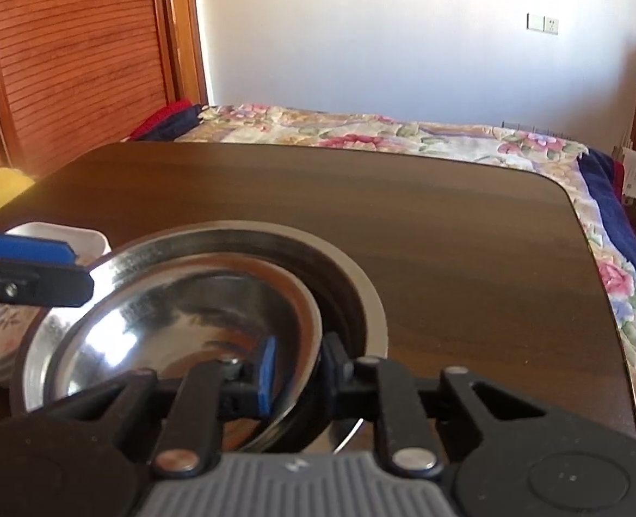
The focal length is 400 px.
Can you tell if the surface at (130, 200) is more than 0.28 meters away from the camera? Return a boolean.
true
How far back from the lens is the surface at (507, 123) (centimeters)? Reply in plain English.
From the viewpoint of this photo, the surface at (507, 123) is 186.0 centimeters away.
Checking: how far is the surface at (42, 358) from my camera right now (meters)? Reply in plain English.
The estimated depth of the surface at (42, 358) from the camera is 0.141 meters.
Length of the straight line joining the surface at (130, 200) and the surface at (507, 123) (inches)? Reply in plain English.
As the crow flies, the surface at (130, 200) to the surface at (507, 123) is 78.7 inches.
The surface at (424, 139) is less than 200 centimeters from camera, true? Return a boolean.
true
